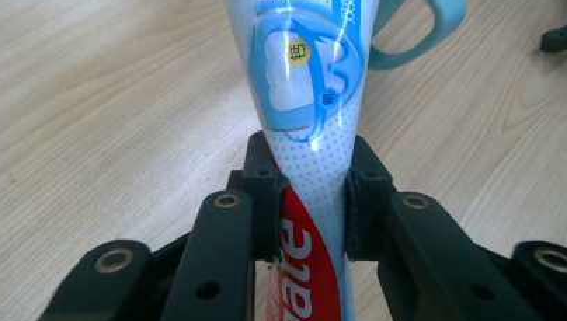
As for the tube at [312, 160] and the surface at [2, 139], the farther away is the surface at [2, 139].
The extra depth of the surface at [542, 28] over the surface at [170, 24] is 1.8 in.
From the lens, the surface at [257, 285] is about 7.1 in away.
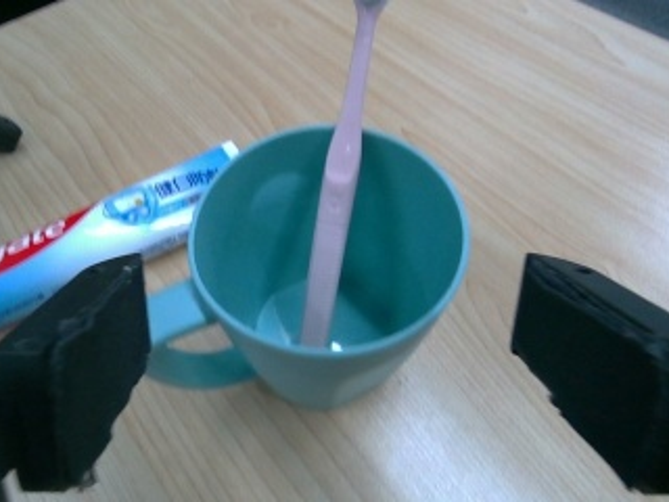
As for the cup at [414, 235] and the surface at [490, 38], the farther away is the surface at [490, 38].
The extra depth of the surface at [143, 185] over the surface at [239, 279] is 2.2 in.
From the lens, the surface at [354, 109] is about 6.0 in away.
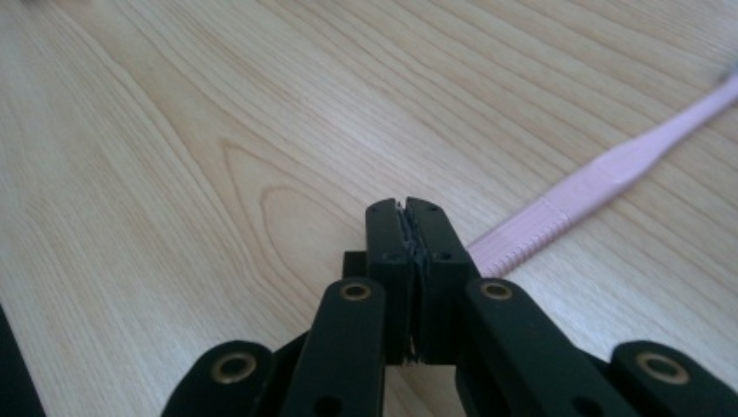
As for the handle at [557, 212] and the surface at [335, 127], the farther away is the surface at [335, 127].
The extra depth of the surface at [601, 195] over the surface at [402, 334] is 1.5 in.
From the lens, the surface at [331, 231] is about 5.0 in away.
